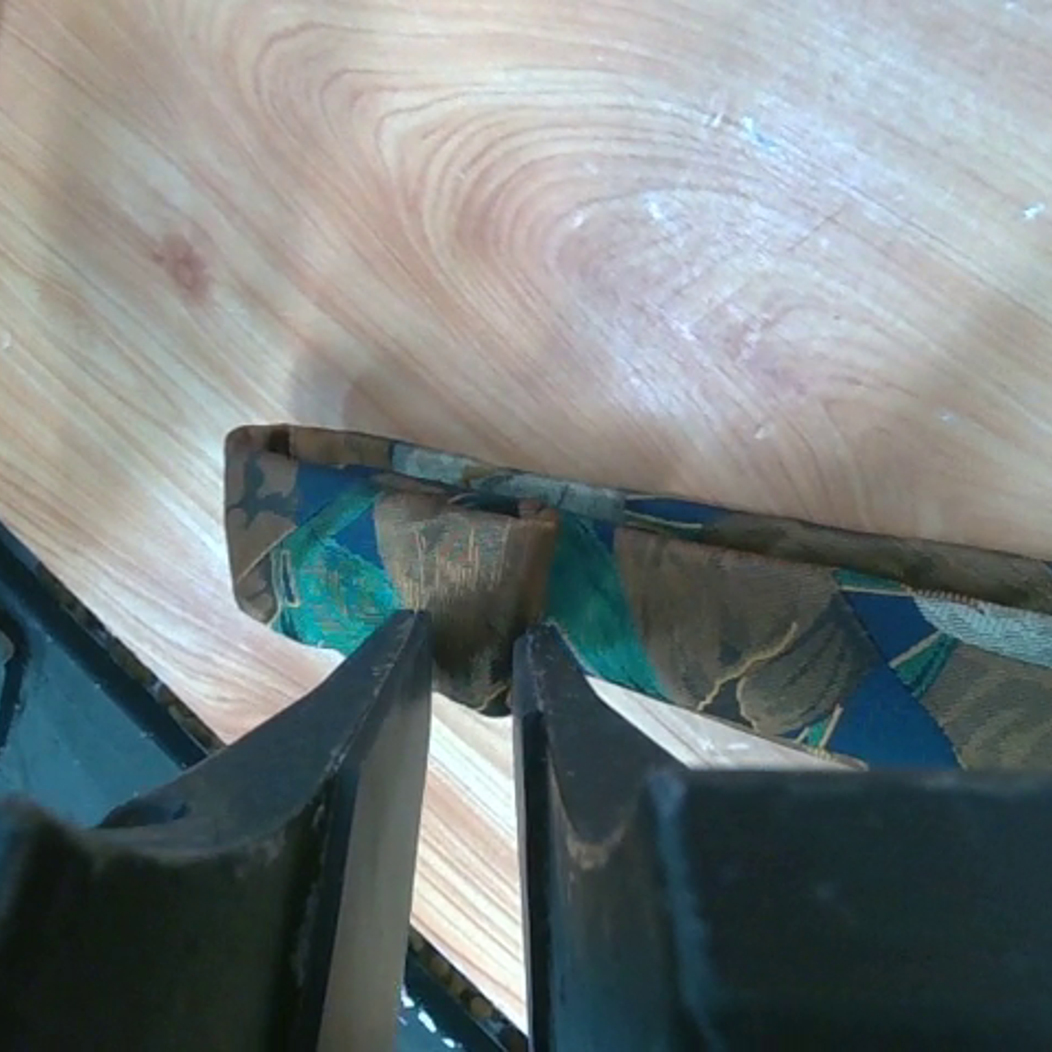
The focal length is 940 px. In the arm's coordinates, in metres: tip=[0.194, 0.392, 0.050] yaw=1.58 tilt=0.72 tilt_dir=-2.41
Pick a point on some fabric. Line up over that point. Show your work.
Fabric: pixel (893, 652)
Where the gripper would land: (468, 634)
Error right in the picture ≈ 0.060 m
Error up in the picture ≈ 0.003 m
Picture right, in the arm's axes = (cos(yaw), sin(yaw)) = (cos(1.58), sin(1.58)) = (-0.009, 1.000)
Picture up, in the arm's axes = (-sin(yaw), cos(yaw)) = (-1.000, -0.009)
Move = error right × picture right + error up × picture up = 0.060 × (-0.009, 1.000) + 0.003 × (-1.000, -0.009) = (-0.004, 0.060) m
New position = tip + move = (0.194, 0.392) + (-0.004, 0.060) = (0.190, 0.452) m
Distance to move = √((-0.004)² + 0.060²) = 0.060 m
Lined up before moving (within 0.02 m)? 0.060 ≥ 0.02, so no
